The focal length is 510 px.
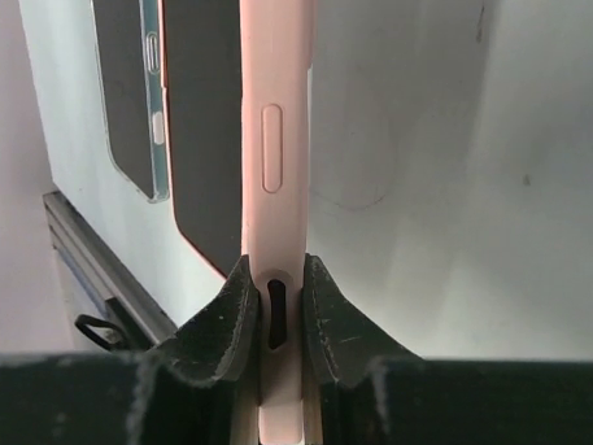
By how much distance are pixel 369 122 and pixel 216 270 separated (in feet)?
0.410

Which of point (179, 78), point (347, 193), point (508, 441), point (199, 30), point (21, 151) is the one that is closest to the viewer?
point (508, 441)

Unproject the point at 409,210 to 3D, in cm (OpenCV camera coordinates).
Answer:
(3.6, -0.4, 16.2)

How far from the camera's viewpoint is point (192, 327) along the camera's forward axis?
0.299ft

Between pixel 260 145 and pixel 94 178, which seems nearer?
pixel 260 145

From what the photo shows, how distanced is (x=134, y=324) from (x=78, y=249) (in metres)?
0.151

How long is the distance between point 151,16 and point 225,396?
0.772 ft

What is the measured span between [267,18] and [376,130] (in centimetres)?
7.8

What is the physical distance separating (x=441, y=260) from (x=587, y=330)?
0.044 metres

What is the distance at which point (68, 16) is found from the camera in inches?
14.36

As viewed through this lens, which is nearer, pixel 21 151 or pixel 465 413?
pixel 465 413

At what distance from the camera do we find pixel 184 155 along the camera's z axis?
25.3 centimetres

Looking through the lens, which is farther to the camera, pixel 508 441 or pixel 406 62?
pixel 406 62

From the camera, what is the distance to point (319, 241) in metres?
0.204

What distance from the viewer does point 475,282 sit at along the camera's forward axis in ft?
0.493

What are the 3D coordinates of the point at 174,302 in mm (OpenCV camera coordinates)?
(-86, 57, 358)

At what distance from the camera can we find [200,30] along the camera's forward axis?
0.209m

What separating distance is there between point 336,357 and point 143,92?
23.6 cm

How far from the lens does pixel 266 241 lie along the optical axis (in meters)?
0.111

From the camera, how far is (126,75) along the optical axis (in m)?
0.285

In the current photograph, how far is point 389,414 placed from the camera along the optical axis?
0.037 meters

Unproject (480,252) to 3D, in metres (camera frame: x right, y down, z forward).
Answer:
(0.053, 0.008, 0.146)

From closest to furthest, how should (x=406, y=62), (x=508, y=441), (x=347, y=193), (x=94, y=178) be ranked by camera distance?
(x=508, y=441), (x=406, y=62), (x=347, y=193), (x=94, y=178)
